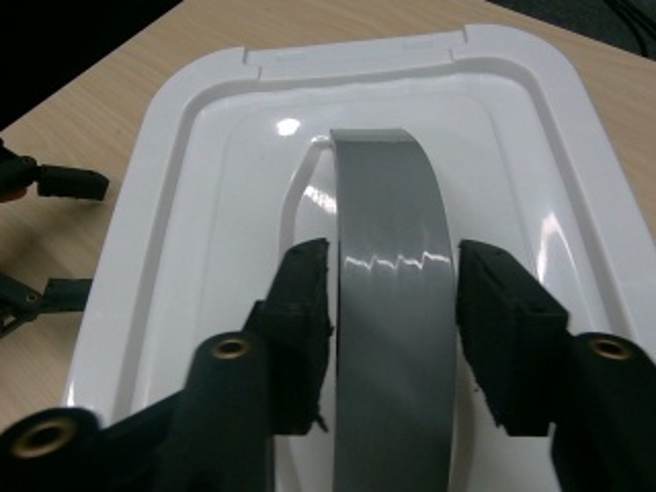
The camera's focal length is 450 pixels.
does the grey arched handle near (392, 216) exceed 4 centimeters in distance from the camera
Yes.
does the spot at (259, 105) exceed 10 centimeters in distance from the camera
Yes.
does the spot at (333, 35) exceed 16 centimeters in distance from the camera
Yes.
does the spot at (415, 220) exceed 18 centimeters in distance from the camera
No.
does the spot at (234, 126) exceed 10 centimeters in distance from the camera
Yes.
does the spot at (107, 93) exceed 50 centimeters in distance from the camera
No.
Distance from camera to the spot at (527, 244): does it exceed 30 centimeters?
No.
